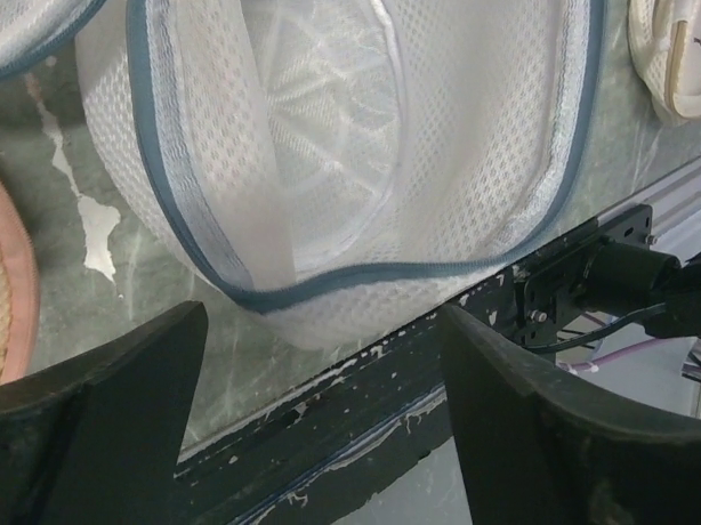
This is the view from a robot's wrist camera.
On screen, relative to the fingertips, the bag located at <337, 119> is higher.
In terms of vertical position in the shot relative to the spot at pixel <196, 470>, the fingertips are further up.
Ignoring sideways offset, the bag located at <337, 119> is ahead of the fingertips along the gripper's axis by 0.14 meters.
